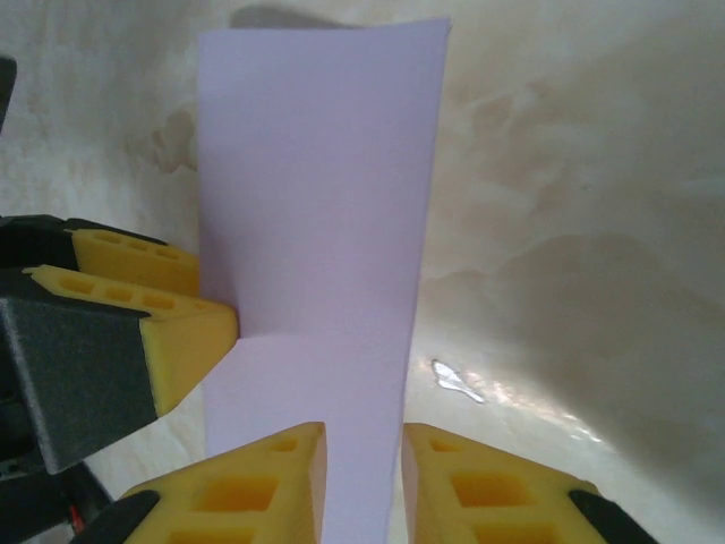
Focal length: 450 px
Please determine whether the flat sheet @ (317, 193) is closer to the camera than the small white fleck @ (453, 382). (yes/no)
no

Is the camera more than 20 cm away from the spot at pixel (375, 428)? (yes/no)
no

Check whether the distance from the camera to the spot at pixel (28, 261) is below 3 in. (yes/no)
no

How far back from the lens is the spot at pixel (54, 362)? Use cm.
12.3 cm

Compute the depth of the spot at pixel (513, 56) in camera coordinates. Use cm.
9.6 cm

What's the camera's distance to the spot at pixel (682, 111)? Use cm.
7.8 cm

